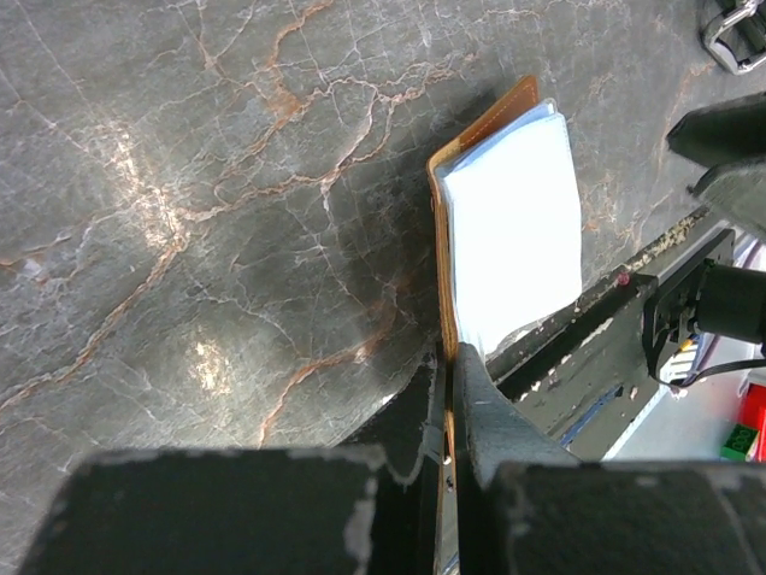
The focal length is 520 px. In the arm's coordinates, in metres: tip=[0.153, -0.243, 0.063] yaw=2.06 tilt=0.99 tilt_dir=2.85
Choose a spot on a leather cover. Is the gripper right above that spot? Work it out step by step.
Leather cover: pixel (518, 99)
Where the gripper would land: (333, 316)
Offset right in the image: about 0.086 m
Offset up in the image: about 0.080 m
Image right, in the arm's axes = (cos(yaw), sin(yaw)) = (cos(2.06), sin(2.06)) = (-0.470, 0.883)
Image up, in the arm's axes = (-sin(yaw), cos(yaw)) = (-0.883, -0.470)
Move = offset right * image right + offset up * image up = 0.086 * (-0.470, 0.883) + 0.080 * (-0.883, -0.470) = (-0.111, 0.038) m
Target = tip + move = (0.153, -0.243) + (-0.111, 0.038) = (0.042, -0.205) m
Distance to move = sqrt((-0.111)^2 + 0.038^2) = 0.117 m
Lined up (within 0.02 m)? 0.117 >= 0.02, so no
